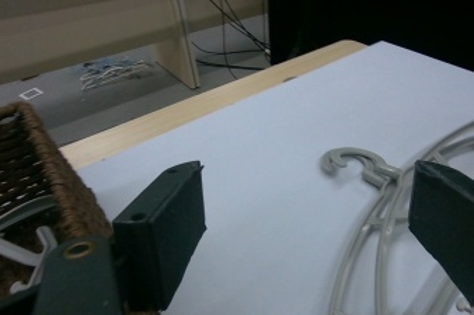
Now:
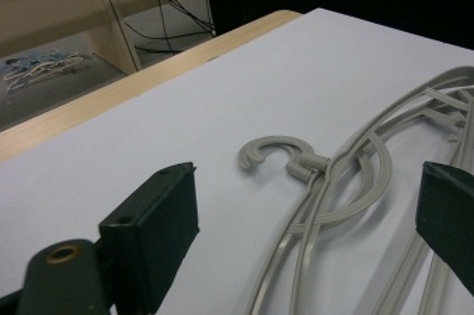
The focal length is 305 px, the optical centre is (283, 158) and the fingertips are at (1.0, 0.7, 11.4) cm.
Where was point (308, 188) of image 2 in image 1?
[381, 191]
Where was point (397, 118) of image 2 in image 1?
[458, 142]
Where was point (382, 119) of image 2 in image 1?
[445, 142]
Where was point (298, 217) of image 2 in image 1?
[374, 213]
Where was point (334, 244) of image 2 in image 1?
[406, 236]
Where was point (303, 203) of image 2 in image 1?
[378, 203]
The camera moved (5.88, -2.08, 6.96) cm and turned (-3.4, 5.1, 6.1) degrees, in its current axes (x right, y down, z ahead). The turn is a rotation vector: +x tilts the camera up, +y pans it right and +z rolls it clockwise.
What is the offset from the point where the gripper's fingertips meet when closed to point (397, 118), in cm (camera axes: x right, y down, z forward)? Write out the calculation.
Match in image 1: (458, 142)
Lens distortion: small
Without the rotation = (458, 142) rotated by (3.4, -5.1, -6.1) degrees = (421, 108)
Shift in x = 421 - 397 = 24 px
Pixels from centre = 421 - 283 = 138 px
Depth = (focal length * move right - pixels from centre * move ahead) / shift = (305 * 5.88 - 138 * 6.96) / 24 = (1793.4 - 960.48) / 24 = 832.92 / 24 = 34.7 cm
Right of the camera = (x - centre x) * depth / focal length = (397 - 283) * 34.7 / 305 = 13.0 cm
Down from the camera = (y - centre y) * depth / focal length = (118 - 158) * 34.7 / 305 = -4.6 cm
From the fingertips = (right, down, depth) - fingertips = (13.0, -4.6, 34.7) - (1.0, 0.7, 11.4) = (12.0, -5.3, 23.3) cm
Between the fingers? no
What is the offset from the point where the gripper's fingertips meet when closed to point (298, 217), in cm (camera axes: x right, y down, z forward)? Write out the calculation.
Match in image 1: (374, 213)
Lens distortion: small
Without the rotation = (374, 213) rotated by (3.4, -5.1, -6.1) degrees = (349, 185)
Shift in x = 349 - 298 = 51 px
Pixels from centre = 349 - 283 = 66 px
Depth = (focal length * move right - pixels from centre * move ahead) / shift = (305 * 5.88 - 66 * 6.96) / 51 = (1793.4 - 459.36) / 51 = 1334.04 / 51 = 26.2 cm
Right of the camera = (x - centre x) * depth / focal length = (298 - 283) * 26.2 / 305 = 1.3 cm
Down from the camera = (y - centre y) * depth / focal length = (217 - 158) * 26.2 / 305 = 5.1 cm
From the fingertips = (right, down, depth) - fingertips = (1.3, 5.1, 26.2) - (1.0, 0.7, 11.4) = (0.3, 4.4, 14.8) cm
Between the fingers? no
